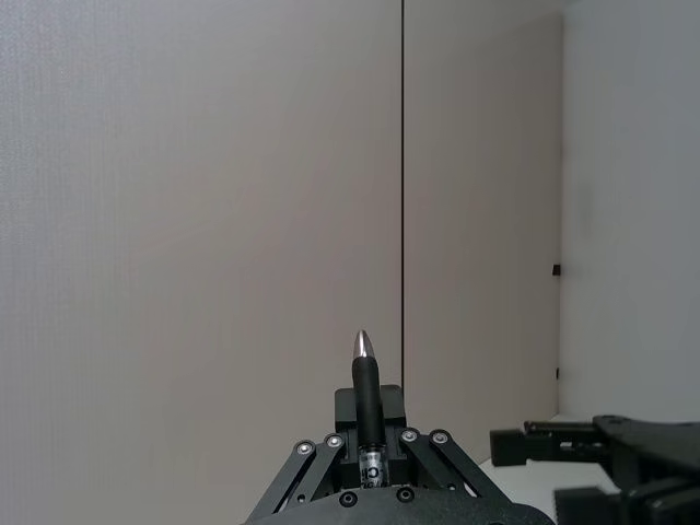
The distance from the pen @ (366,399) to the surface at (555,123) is 68 cm.
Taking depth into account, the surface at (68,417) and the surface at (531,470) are 54 cm apart.
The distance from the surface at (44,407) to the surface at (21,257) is 9 cm.
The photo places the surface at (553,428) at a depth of 24 cm.
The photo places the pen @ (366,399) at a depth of 16 cm.
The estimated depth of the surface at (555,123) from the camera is 70 cm.
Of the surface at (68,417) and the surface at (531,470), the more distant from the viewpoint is the surface at (531,470).
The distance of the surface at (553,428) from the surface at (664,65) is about 59 cm.
